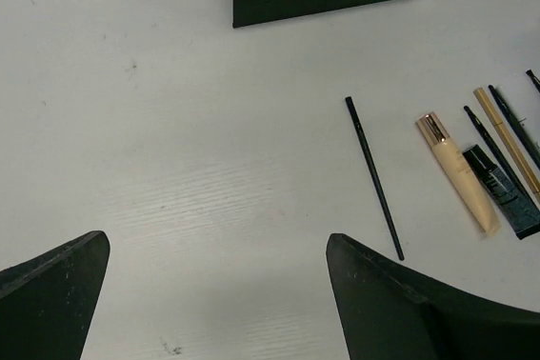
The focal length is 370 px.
**If the picture were mirrored vertically, on which side of the black pencil at (348, 100) would the small black tube at (519, 210) show up, right or left?**
right

**After a quarter turn clockwise, is the small black tube at (519, 210) above or below the black pencil at (348, 100)?**
below

